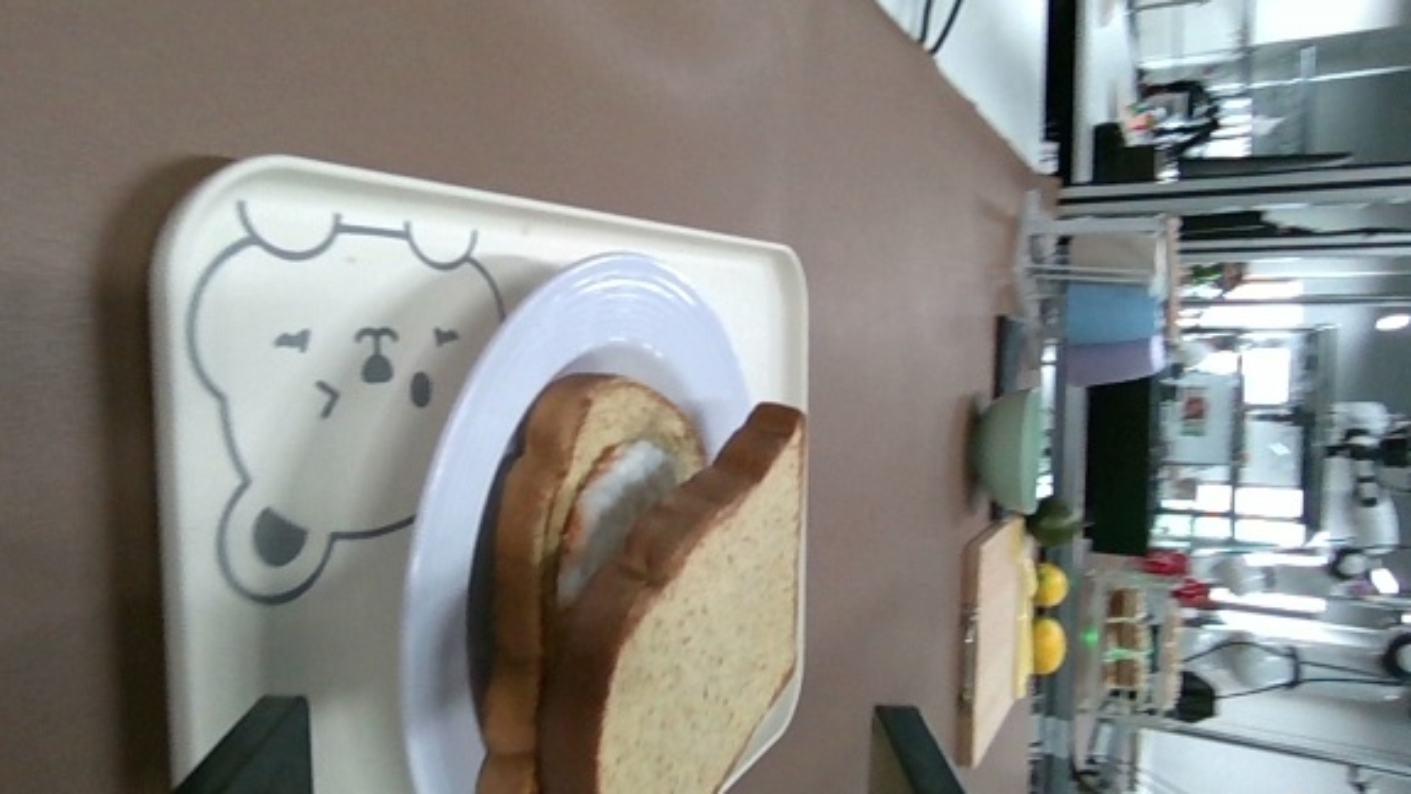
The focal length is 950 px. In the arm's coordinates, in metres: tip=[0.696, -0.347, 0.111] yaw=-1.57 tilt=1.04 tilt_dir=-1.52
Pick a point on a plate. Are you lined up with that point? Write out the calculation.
Plate: at (620, 314)
Spot straight below the gripper: (188, 654)
Gap right in the picture ≈ 0.147 m
Gap up in the picture ≈ 0.082 m
Picture right, in the arm's axes = (cos(yaw), sin(yaw)) = (cos(-1.57), sin(-1.57)) = (0.001, -1.000)
Picture up, in the arm's axes = (-sin(yaw), cos(yaw)) = (1.000, 0.001)
Move = gap right × picture right + gap up × picture up = 0.147 × (0.001, -1.000) + 0.082 × (1.000, 0.001) = (0.082, -0.147) m
New position = tip + move = (0.696, -0.347) + (0.082, -0.147) = (0.778, -0.494) m
Length of the move = √(0.082² + (-0.147)²) = 0.168 m
Lined up (within 0.02 m)? 0.168 ≥ 0.02, so no
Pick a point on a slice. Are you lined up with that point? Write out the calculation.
Slice: at (674, 662)
Spot straight below the gripper: (188, 654)
Gap right in the picture ≈ 0.099 m
Gap up in the picture ≈ -0.019 m
Picture right, in the arm's axes = (cos(yaw), sin(yaw)) = (cos(-1.57), sin(-1.57)) = (0.001, -1.000)
Picture up, in the arm's axes = (-sin(yaw), cos(yaw)) = (1.000, 0.001)
Move = gap right × picture right + gap up × picture up = 0.099 × (0.001, -1.000) + (-0.019) × (1.000, 0.001) = (-0.019, -0.099) m
New position = tip + move = (0.696, -0.347) + (-0.019, -0.099) = (0.677, -0.446) m
Length of the move = √((-0.019)² + (-0.099)²) = 0.101 m
Lined up (within 0.02 m)? 0.101 ≥ 0.02, so no
